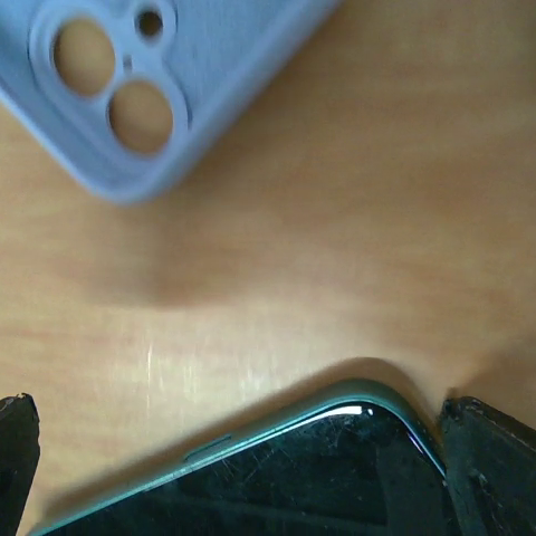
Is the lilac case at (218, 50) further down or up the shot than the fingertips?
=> The lilac case at (218, 50) is further up in the shot.
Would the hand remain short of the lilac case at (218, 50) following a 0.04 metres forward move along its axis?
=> No
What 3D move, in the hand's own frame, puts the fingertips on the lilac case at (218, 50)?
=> It's 0.004 metres left, 0.072 metres up and 0.020 metres forward.
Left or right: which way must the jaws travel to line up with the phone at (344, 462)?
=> For the phone at (344, 462), it's right.
